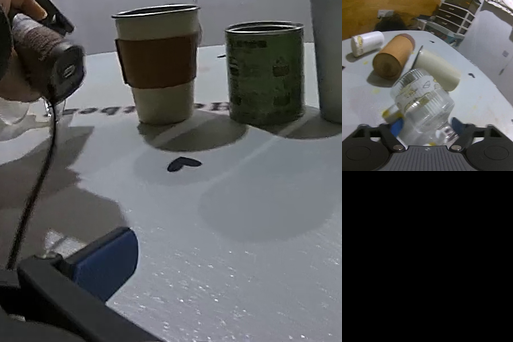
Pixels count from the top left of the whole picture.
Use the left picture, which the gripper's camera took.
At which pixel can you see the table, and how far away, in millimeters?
[299,213], 233 millimeters

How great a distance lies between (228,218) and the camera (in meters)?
0.242

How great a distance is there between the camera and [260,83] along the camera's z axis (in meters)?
0.353

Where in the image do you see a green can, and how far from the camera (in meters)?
(266, 71), 0.347 meters

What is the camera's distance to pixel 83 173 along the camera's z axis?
32.2cm

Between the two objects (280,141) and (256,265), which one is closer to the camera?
(256,265)

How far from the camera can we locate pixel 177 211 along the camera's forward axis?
256 millimetres

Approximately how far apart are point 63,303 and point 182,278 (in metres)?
0.127

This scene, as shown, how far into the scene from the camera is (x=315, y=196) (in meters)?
0.247

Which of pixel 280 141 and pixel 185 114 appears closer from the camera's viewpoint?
pixel 280 141

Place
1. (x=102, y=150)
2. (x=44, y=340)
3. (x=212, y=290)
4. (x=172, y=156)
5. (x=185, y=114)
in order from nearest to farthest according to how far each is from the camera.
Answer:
(x=44, y=340) < (x=212, y=290) < (x=172, y=156) < (x=102, y=150) < (x=185, y=114)

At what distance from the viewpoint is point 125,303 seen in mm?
188

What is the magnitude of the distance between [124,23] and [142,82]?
2.18 inches

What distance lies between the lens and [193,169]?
0.305 metres

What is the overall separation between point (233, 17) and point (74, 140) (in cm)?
102.5

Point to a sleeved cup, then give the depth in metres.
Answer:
(159, 64), 0.368 metres

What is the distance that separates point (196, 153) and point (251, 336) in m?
0.189

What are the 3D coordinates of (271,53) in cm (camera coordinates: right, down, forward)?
(8.2, -9.8, 34.0)

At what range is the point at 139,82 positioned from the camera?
0.383 metres

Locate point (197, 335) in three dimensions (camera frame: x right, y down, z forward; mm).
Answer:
(8, 66, 165)
